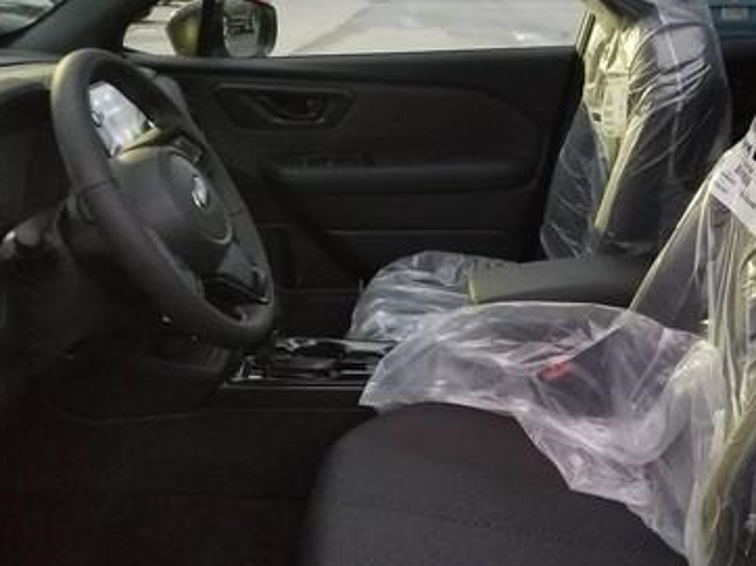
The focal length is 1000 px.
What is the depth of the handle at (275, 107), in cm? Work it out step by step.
Opposite edges: (215, 100), (351, 104)
Real size ~ 29.2 cm
Size in the image = sqrt((351 - 215)**2 + (104 - 100)**2) = 136 px
Distance from the camera = focal length * real size / size in the image = 1000 * 29.2 / 136 = 214.7 cm
